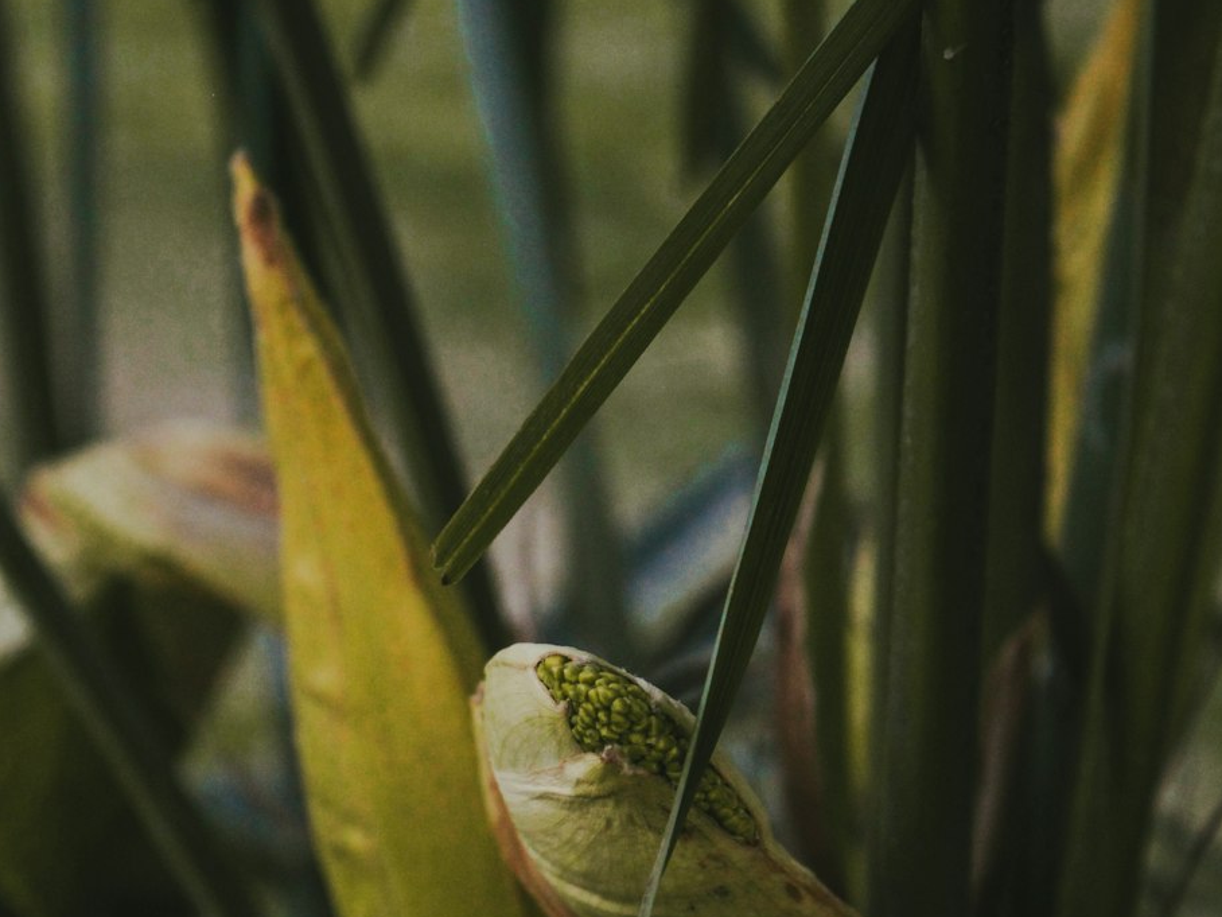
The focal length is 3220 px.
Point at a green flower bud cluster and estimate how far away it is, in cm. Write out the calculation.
Location: (635, 733)
Opposite edges: (544, 656), (757, 832)
Span in the image = sqrt((757 - 544)**2 + (832 - 656)**2) = 276 px
Real span ~ 5.9 cm
Distance = focal length * real span / span in the image = 3220 * 5.9 / 276 = 68.8 cm
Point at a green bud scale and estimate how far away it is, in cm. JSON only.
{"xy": [716, 869], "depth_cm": 70.8}
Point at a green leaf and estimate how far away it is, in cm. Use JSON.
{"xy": [783, 478], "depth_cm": 67.7}
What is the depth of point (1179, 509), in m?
0.806
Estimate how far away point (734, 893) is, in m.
0.711
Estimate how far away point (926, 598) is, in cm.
72.8
